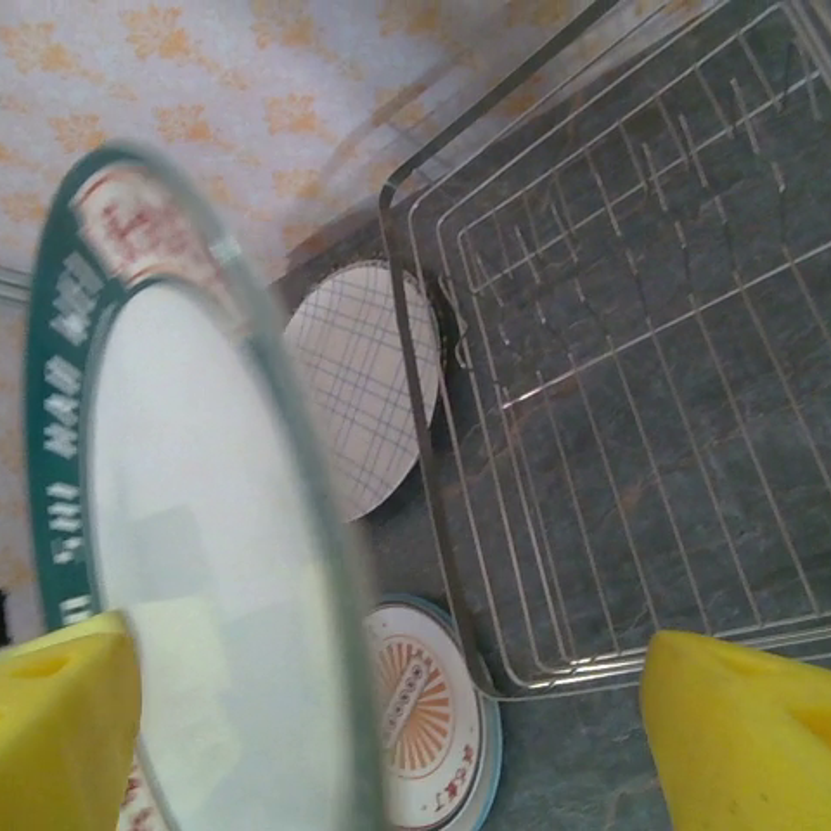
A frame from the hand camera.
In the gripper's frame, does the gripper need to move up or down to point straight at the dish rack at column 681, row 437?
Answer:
To aim directly at the dish rack at column 681, row 437, the end effector must shift, in its own frame, down.
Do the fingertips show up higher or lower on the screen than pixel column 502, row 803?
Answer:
In the photo, the fingertips appear higher than pixel column 502, row 803.
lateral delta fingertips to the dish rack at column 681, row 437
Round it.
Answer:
Taken left-right from the claw, the dish rack at column 681, row 437 is located 20 centimetres right.
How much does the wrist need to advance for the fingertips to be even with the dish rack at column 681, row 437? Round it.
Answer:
In the pointing direction, the distance still to close between the jaws and the dish rack at column 681, row 437 is 33 centimetres.
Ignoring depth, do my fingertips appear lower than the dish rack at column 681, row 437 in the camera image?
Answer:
Yes.
